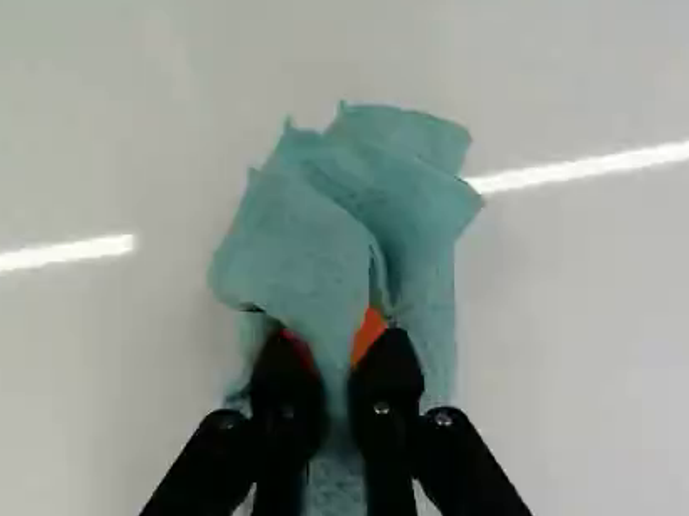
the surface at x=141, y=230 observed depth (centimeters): 24.9
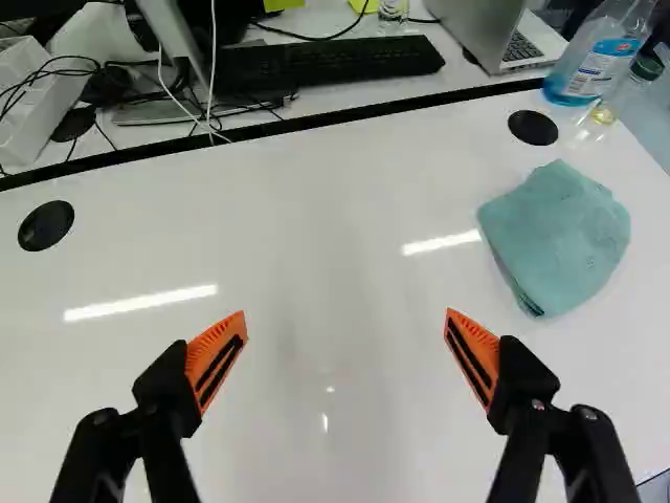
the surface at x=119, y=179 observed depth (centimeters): 40.0
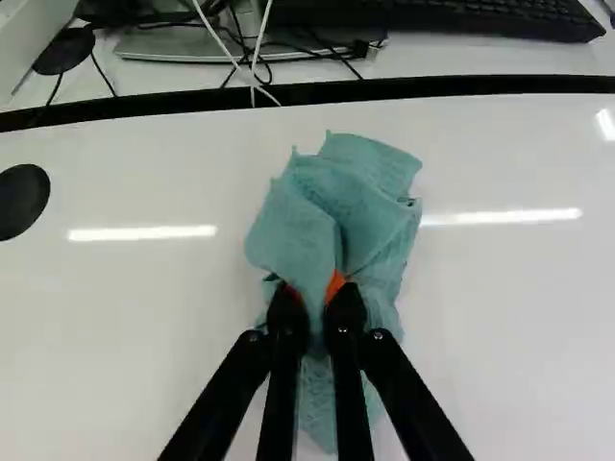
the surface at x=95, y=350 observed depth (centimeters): 18.6
